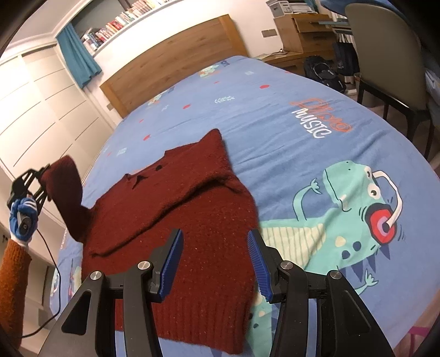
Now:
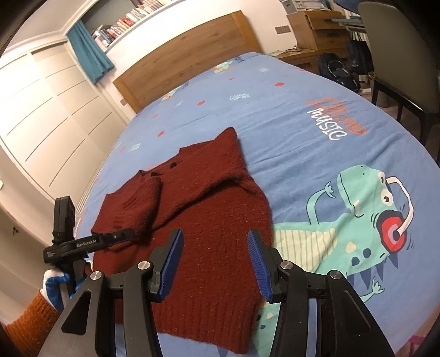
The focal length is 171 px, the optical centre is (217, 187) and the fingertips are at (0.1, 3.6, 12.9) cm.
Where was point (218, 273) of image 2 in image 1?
[206, 273]
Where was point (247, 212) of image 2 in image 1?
[234, 211]
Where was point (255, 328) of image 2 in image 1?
[247, 327]
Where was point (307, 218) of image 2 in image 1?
[294, 215]
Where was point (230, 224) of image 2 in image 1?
[216, 223]
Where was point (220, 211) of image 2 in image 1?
[207, 211]
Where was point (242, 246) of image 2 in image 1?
[229, 245]
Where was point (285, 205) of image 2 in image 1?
[272, 203]
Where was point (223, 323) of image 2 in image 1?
[214, 323]
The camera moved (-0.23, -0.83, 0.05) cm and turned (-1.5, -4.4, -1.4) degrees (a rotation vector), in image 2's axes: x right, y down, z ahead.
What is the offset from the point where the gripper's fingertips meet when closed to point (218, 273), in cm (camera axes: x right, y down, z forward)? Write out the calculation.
In image 1: (206, 273)
Lens distortion: small
With the camera's turn undone = (206, 273) rotated by (1.5, 4.4, 1.4) degrees = (217, 267)
Disparity in y = 267 − 273 = -6 px, too small to triangulate
Depth by eye ≈ 22.9 cm
Right of the camera ≈ 0.2 cm
Down from the camera ≈ 12.7 cm
Offset = (right, down, depth) − fingertips = (0.2, 12.7, 22.9) − (0.1, 3.6, 12.9) = (0.1, 9.1, 10.0) cm
Between the fingers? no
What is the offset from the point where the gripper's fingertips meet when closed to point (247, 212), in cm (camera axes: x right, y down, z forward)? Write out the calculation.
In image 1: (234, 211)
Lens distortion: small
With the camera's turn undone = (234, 211) rotated by (1.5, 4.4, 1.4) degrees = (247, 207)
Disparity in y = 207 − 212 = -5 px, too small to triangulate
Depth by eye ≈ 26.4 cm
Right of the camera ≈ 4.9 cm
Down from the camera ≈ 3.9 cm
Offset = (right, down, depth) − fingertips = (4.9, 3.9, 26.4) − (0.1, 3.6, 12.9) = (4.8, 0.3, 13.5) cm
Between the fingers? no
